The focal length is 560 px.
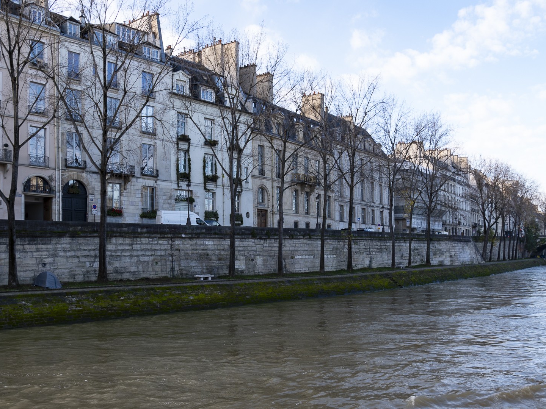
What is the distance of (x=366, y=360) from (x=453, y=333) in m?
4.48

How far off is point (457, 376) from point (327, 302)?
12789 mm

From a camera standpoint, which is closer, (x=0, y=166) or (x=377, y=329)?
(x=377, y=329)

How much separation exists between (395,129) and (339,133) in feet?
15.7

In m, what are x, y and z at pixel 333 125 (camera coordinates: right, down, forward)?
(4.47, -5.80, 41.72)

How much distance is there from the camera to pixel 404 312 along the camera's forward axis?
756 inches

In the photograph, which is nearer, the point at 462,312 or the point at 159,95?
the point at 462,312

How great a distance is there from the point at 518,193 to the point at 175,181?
4332cm

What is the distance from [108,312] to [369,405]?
11052mm

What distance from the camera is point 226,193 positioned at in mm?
40522

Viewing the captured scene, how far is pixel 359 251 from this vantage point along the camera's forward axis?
132 ft

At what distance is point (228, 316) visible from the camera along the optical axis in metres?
18.1

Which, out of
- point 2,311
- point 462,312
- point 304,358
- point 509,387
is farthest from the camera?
point 462,312

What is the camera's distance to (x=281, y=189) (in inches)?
1148

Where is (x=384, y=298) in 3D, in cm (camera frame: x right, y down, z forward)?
(485, 411, 2479)

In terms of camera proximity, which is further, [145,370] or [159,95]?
[159,95]

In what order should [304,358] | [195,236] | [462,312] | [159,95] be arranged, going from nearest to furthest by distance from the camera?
1. [304,358]
2. [462,312]
3. [195,236]
4. [159,95]

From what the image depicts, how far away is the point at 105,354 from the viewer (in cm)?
1190

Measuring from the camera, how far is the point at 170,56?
23.8 m

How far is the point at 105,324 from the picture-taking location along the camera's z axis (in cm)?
1627

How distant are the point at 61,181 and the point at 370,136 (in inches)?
830

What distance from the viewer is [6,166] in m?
28.9

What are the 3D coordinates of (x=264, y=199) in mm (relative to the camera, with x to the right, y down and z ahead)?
(-678, -375, 44466)
